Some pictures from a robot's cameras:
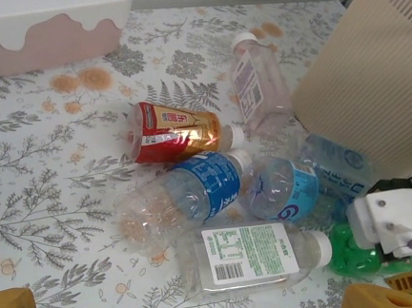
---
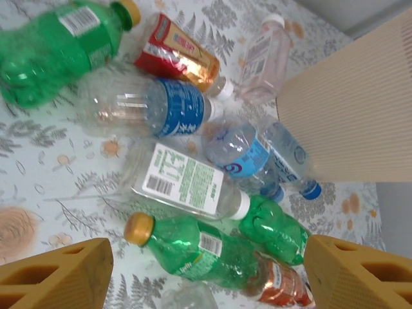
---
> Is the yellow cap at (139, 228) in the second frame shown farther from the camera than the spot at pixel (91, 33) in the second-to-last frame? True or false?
False.
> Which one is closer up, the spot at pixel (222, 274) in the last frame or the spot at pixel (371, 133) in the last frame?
spot at pixel (222, 274) in the last frame
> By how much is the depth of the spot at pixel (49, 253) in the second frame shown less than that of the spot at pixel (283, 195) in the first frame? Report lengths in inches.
12
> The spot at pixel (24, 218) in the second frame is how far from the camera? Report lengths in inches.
9
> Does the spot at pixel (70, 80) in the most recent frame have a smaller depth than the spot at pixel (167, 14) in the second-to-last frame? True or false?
True.
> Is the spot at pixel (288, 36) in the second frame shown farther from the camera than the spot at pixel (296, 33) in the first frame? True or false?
False.
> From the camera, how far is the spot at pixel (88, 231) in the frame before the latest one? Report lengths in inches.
14
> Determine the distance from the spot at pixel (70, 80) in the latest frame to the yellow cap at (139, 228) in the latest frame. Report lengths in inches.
6
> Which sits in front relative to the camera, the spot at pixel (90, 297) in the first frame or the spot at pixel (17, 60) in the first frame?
spot at pixel (90, 297) in the first frame
